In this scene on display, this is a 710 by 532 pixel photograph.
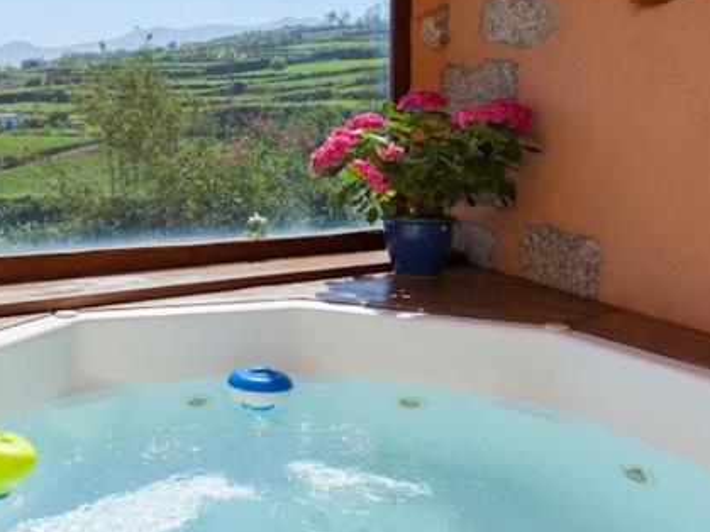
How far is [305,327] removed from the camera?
7.73 ft

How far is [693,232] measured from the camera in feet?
7.82

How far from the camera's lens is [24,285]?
2.51 m

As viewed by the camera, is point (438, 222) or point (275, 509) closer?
point (275, 509)

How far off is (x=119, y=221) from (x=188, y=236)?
284 mm

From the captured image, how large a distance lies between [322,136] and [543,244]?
1064mm

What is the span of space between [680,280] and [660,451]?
0.68 meters

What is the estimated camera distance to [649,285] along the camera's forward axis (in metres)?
2.54

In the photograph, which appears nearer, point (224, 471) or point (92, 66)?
point (224, 471)

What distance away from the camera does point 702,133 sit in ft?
7.68

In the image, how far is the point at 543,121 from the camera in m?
2.92

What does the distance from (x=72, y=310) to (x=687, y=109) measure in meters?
1.75

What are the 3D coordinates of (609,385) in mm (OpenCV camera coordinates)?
(578, 278, 2061)

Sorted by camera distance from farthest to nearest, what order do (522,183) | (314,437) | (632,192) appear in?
(522,183), (632,192), (314,437)

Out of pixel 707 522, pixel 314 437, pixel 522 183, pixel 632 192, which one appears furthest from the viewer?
pixel 522 183

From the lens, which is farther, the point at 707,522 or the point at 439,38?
the point at 439,38

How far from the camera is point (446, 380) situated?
89.8 inches

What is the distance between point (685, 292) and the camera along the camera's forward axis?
95.5 inches

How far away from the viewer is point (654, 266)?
2.52 m

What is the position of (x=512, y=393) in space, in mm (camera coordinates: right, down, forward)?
(392, 329, 2239)

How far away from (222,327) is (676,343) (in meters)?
1.15

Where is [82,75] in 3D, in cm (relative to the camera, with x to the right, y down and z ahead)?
(-97, -68, 284)

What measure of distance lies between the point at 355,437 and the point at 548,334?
56 cm
